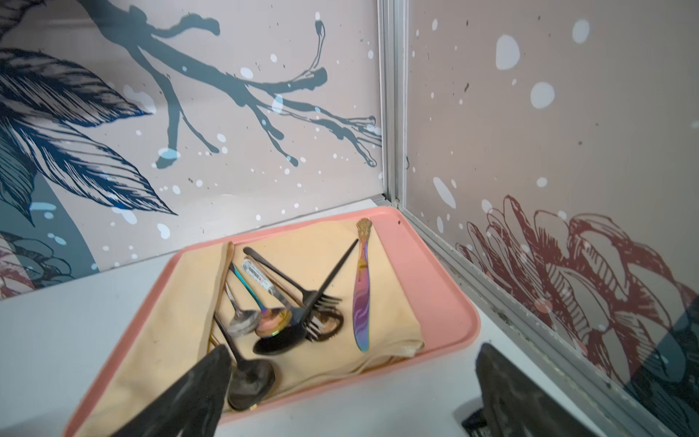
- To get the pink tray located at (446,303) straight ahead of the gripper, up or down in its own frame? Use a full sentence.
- In the gripper's own frame, the vertical direction toward the pink tray located at (446,303) is down.
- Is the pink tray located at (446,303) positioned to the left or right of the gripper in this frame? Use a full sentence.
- Horizontally, the pink tray located at (446,303) is offset from the gripper to the right.
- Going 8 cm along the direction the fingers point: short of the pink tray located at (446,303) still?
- Yes
